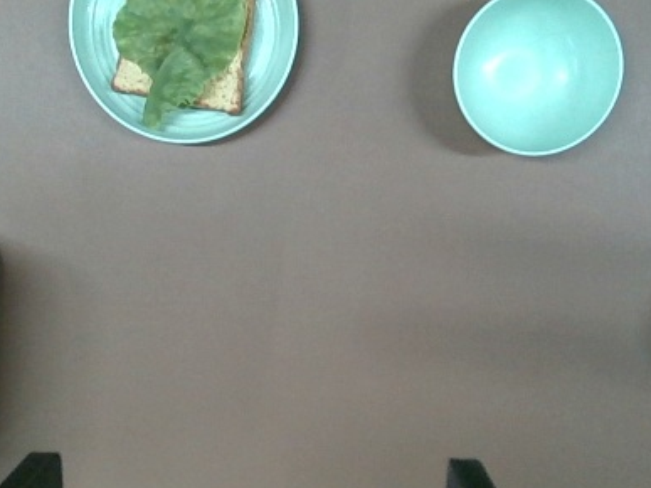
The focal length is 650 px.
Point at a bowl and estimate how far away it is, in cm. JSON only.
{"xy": [539, 56], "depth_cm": 56.1}
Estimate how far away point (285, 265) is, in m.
0.610
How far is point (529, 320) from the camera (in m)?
0.607
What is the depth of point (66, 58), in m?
0.591
